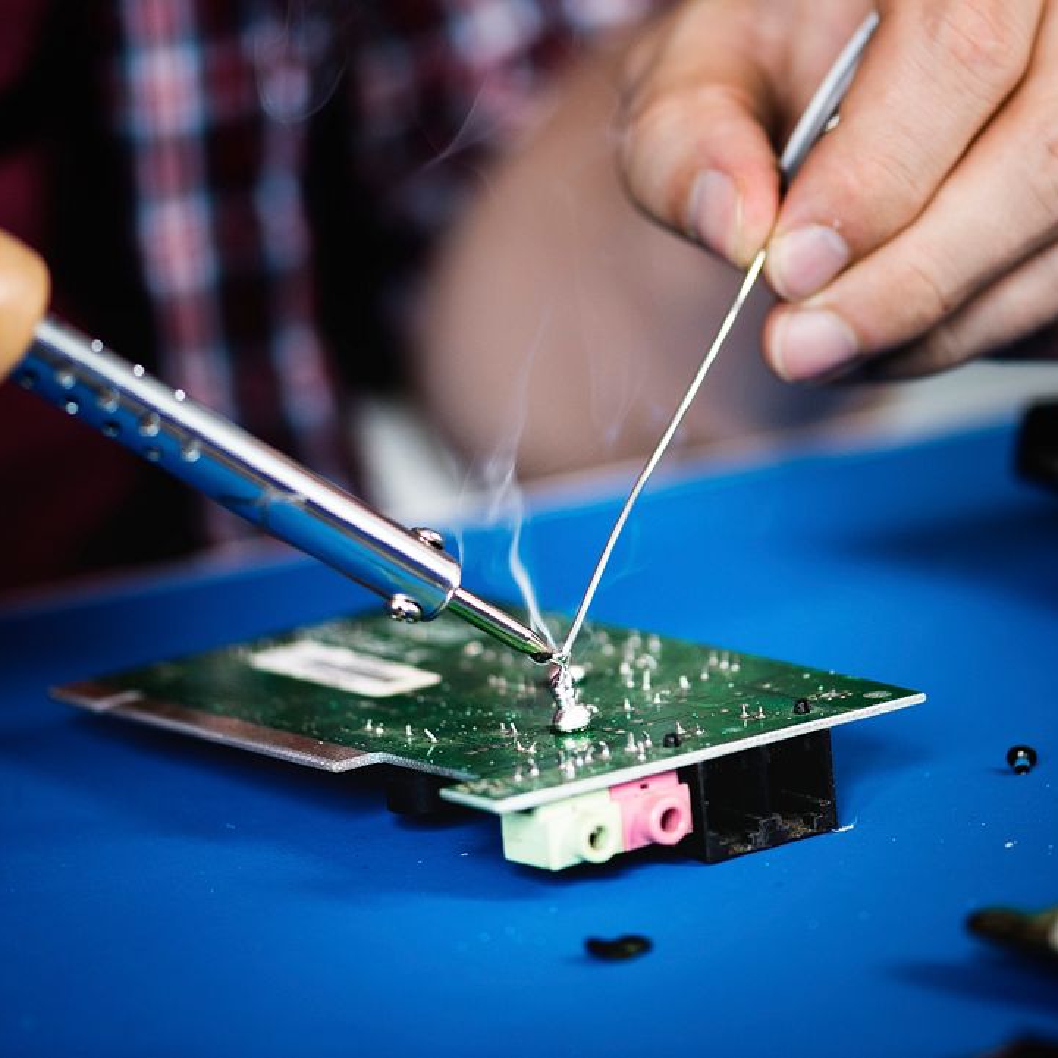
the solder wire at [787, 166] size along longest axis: 0.117 metres
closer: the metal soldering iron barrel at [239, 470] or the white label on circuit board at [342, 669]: the metal soldering iron barrel
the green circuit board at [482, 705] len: 0.128 metres
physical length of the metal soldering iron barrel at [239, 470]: 0.066 metres
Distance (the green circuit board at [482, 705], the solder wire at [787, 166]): 0.104 metres
